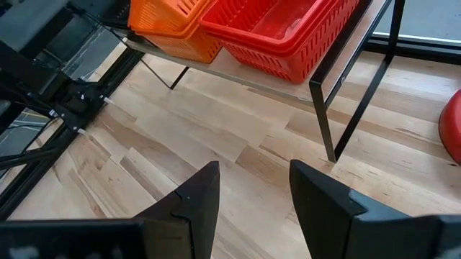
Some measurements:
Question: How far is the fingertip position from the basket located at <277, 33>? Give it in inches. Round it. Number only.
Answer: 8

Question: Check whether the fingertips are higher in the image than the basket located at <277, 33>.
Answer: no

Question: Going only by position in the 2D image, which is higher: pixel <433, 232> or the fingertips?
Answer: the fingertips

